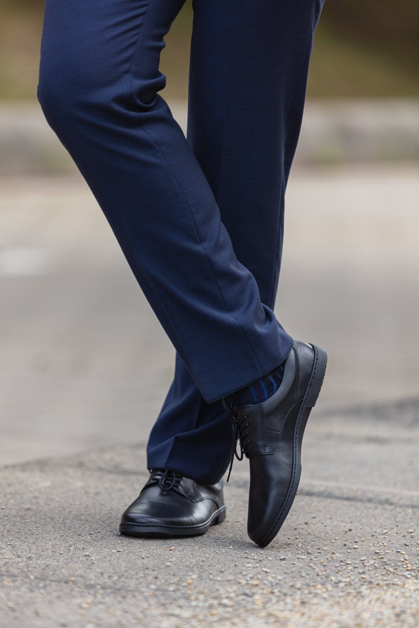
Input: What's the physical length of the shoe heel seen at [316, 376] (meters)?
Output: 0.08
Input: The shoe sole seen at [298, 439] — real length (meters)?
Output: 0.27
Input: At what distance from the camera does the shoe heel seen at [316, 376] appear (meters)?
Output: 1.76
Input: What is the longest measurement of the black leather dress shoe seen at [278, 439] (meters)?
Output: 0.26
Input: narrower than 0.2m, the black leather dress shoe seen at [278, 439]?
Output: yes
